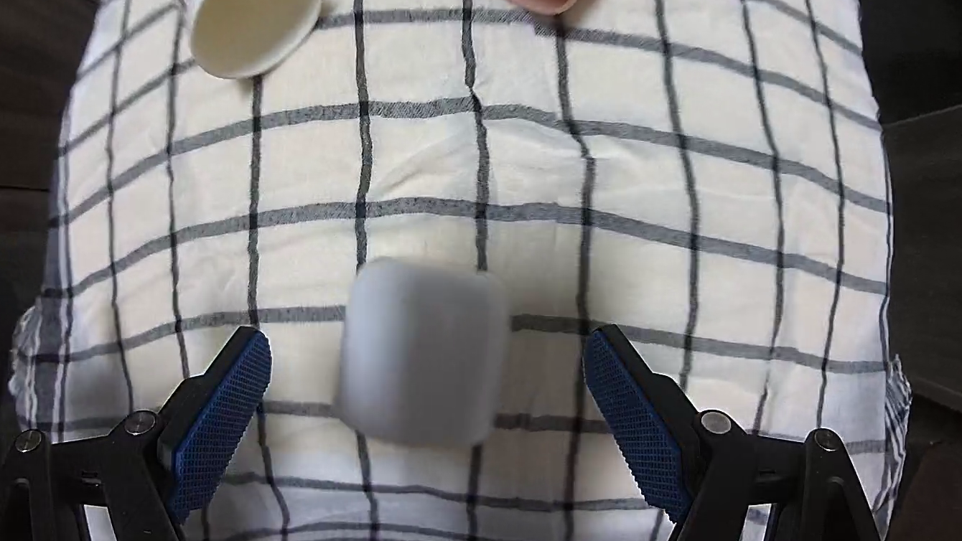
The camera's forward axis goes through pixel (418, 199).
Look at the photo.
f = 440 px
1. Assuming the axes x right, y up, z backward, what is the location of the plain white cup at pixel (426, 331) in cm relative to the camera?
-0.1, -5.8, -20.8
